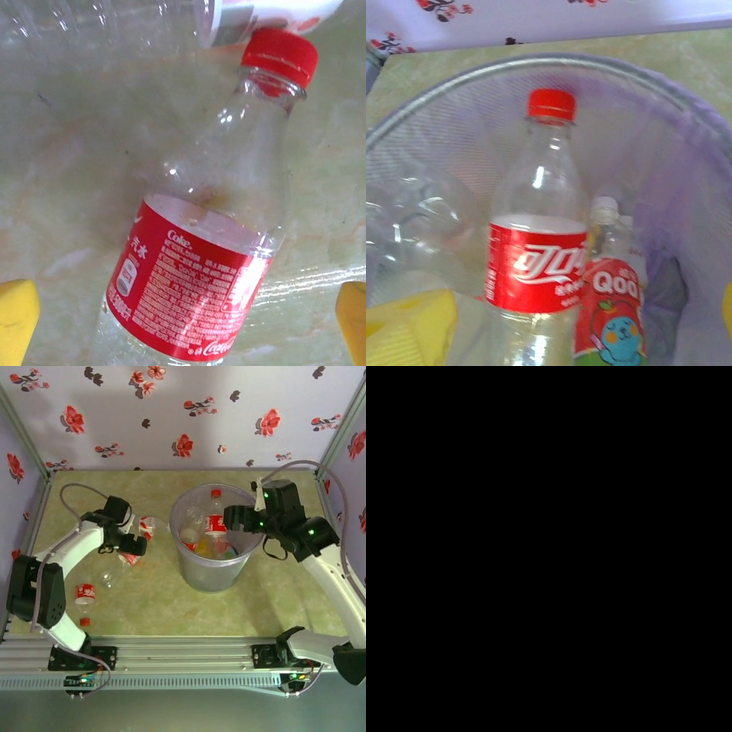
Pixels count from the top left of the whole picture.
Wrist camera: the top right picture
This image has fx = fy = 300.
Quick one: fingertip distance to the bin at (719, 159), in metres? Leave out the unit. 0.078
